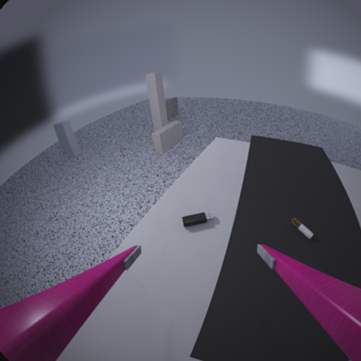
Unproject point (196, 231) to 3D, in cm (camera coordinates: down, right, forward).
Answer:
(7.7, 2.3, 24.3)

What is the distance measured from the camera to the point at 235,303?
14.7 centimetres

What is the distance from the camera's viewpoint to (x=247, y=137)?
1930 millimetres

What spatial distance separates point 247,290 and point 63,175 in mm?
2313

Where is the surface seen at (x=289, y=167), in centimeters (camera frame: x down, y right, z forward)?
(-3.2, 26.1, 33.4)

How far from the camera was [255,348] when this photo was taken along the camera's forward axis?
0.096 metres

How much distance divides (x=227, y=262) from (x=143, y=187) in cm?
124.1

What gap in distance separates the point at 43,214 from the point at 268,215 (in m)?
1.867

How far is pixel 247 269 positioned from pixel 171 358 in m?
0.147

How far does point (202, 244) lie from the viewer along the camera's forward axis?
223 mm

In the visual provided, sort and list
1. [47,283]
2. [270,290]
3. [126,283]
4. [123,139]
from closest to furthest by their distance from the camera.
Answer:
1. [270,290]
2. [126,283]
3. [47,283]
4. [123,139]

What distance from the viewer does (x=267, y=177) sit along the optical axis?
31.6 cm

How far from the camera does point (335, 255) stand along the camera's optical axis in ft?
0.487

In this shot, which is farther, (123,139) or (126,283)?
(123,139)

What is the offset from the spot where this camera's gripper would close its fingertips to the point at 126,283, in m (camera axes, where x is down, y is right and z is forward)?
(0.082, -0.092, 0.067)

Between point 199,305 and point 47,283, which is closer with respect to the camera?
point 199,305

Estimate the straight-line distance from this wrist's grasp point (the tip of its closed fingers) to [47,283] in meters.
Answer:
1.274

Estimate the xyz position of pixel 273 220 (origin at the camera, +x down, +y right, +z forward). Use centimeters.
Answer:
(6.6, 14.8, 23.0)

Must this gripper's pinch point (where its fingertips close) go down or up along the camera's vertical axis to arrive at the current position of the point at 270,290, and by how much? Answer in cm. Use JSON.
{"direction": "down", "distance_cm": 8.1}

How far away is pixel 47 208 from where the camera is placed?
132.9 centimetres

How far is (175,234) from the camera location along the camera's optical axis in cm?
24.3

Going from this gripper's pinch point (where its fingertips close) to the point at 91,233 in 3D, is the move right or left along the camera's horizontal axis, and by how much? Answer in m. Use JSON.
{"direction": "left", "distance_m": 0.666}

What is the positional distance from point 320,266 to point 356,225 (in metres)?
0.134

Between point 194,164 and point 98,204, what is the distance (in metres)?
1.171

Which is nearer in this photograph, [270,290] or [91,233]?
[270,290]

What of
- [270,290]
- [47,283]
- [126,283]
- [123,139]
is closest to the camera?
[270,290]

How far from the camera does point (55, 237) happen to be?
1.026 meters
